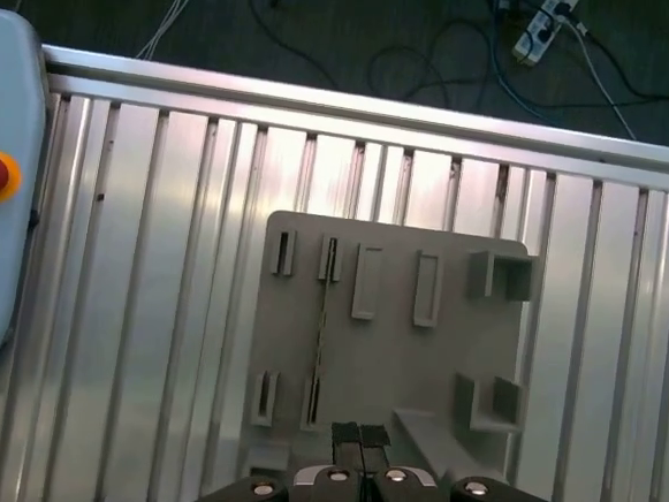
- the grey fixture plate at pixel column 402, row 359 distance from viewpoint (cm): 35.3
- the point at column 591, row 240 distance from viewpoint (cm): 37.8
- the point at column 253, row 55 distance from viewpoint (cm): 120.5
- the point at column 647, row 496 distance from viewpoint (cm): 36.3
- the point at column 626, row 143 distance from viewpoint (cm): 38.1
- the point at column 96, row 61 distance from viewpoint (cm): 35.9
